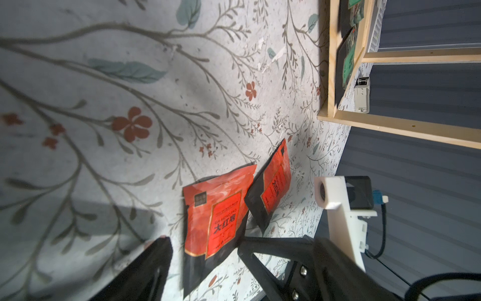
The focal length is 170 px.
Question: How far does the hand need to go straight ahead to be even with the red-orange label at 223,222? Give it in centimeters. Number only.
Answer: 4.2

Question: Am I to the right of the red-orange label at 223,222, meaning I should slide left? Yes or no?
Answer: Yes.

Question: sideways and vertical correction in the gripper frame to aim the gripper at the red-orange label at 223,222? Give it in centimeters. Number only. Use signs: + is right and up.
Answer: (-1.5, -3.0)

